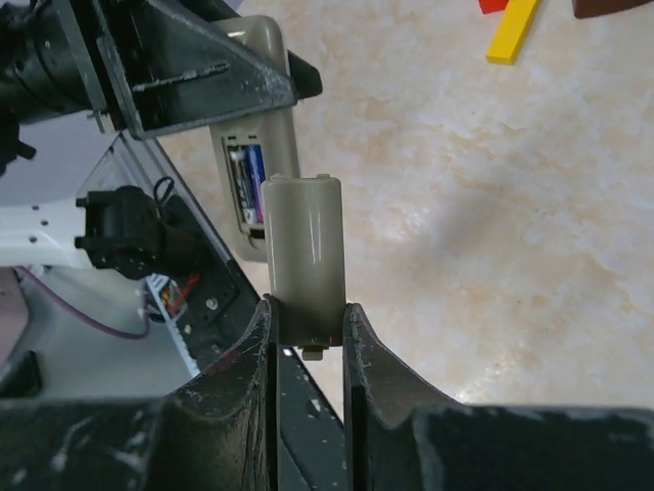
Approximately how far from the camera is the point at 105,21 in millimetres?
201

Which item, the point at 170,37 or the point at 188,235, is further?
the point at 188,235

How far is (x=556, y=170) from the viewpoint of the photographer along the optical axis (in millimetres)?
376

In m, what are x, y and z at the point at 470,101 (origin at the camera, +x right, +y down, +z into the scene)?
(0.140, -0.140, 0.430)

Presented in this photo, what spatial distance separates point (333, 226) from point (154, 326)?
20.75 inches

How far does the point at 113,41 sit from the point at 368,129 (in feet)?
1.044

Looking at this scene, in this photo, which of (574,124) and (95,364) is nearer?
(574,124)

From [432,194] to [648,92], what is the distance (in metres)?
0.190

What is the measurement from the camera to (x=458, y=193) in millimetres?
416

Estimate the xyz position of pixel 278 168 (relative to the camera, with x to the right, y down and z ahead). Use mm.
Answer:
(-25, -40, 232)

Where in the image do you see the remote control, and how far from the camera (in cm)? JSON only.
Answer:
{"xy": [257, 143], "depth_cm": 22.9}

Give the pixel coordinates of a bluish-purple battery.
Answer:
(257, 174)

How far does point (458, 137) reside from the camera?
0.429 meters

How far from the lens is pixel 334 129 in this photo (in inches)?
20.08

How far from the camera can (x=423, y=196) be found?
0.434m

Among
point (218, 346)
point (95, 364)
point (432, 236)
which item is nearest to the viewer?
point (432, 236)

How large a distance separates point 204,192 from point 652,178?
0.497 meters

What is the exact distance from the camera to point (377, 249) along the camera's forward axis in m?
0.448

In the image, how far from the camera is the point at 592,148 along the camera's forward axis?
36.4 cm
